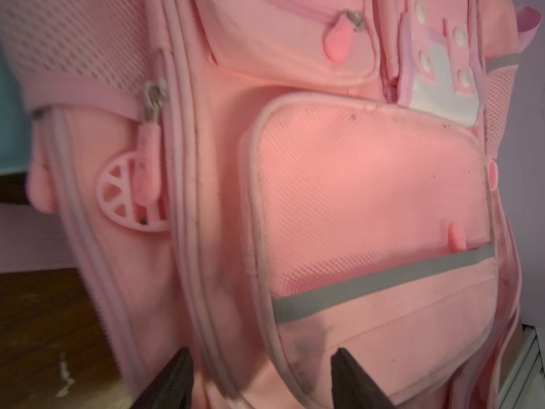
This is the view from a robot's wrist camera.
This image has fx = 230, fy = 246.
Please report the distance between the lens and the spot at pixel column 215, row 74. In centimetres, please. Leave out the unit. 9.2
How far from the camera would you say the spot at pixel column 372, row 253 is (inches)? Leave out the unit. 4.8
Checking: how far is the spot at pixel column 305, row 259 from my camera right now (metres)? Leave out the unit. 0.101
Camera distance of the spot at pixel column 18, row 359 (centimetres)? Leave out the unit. 8.8
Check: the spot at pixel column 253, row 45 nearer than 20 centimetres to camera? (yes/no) Yes.
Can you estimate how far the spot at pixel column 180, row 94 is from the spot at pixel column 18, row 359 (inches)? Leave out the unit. 4.8
